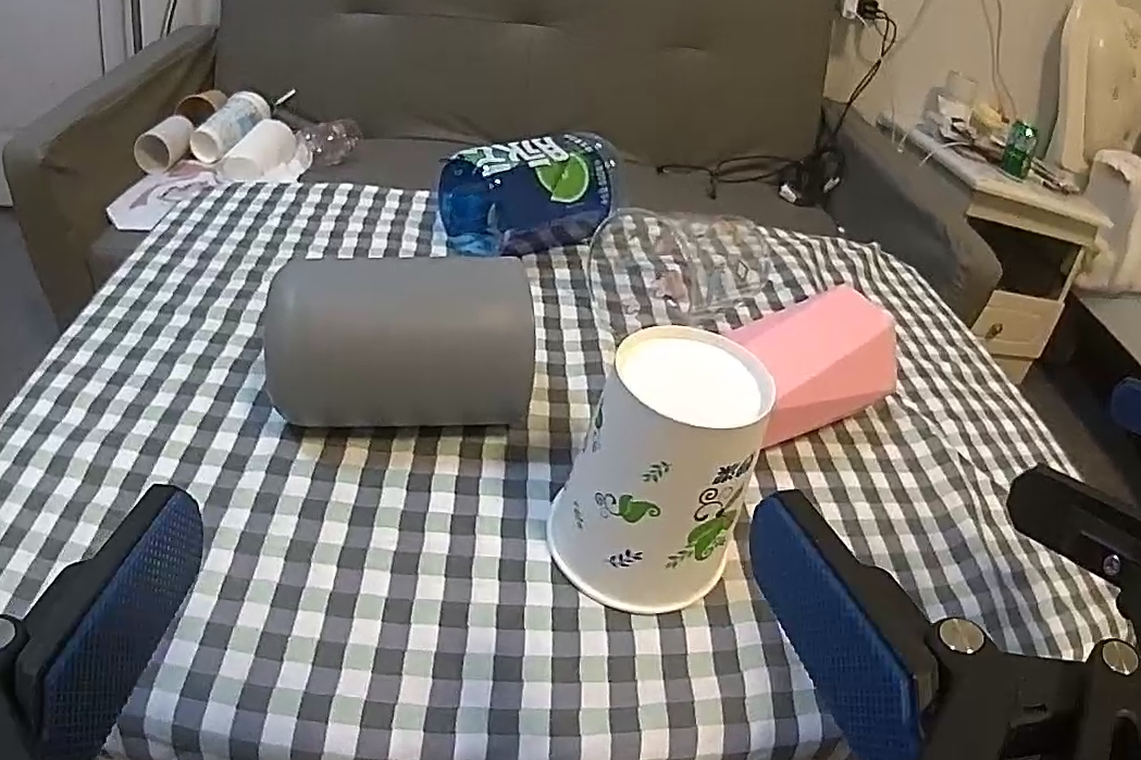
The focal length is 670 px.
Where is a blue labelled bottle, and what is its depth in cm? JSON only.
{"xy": [532, 194], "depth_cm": 38.1}
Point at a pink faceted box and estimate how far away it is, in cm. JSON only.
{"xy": [828, 350], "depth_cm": 26.4}
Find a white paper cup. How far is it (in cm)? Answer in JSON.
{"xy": [641, 522], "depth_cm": 19.4}
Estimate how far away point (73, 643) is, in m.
0.062
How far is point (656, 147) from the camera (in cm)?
114.9
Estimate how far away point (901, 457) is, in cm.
28.2
